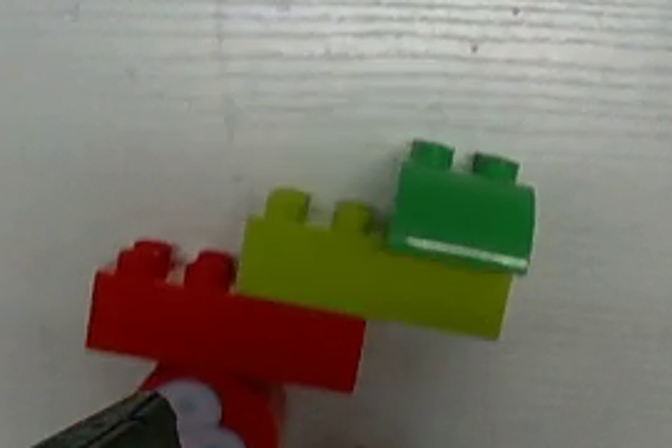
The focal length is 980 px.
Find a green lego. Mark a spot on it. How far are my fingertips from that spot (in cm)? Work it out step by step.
Where the fingertips would meet: pixel (428, 420), depth ~ 14.9 cm
Green lego: pixel (337, 265), depth ~ 22.8 cm
Ahead = object depth - fingertip depth = 22.8 - 14.9 = 7.9 cm
Right of the fingertips ~ -2.4 cm
Down from the fingertips ~ -2.7 cm
Straight-line distance = sqrt(ahead**2 + right**2 + down**2) = sqrt(7.9**2 + (-2.4)**2 + (-2.7)**2) = 8.7 cm
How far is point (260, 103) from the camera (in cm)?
25.0
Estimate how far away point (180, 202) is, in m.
0.253
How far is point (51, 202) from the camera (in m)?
0.250
